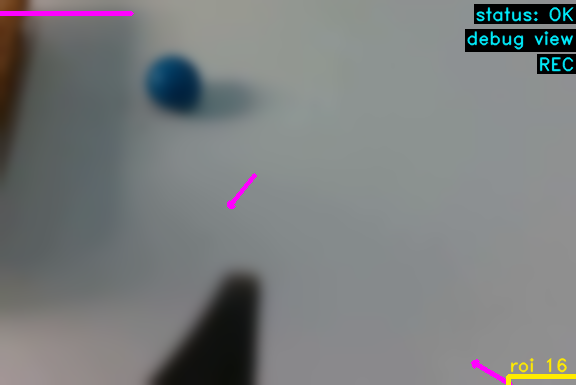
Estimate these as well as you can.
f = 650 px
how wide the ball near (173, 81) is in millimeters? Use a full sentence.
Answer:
To grasp the ball near (173, 81), the gripper must open about 42mm.
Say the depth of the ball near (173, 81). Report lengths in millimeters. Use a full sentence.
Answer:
Along the camera's viewing axis, the ball near (173, 81) is 490mm out.
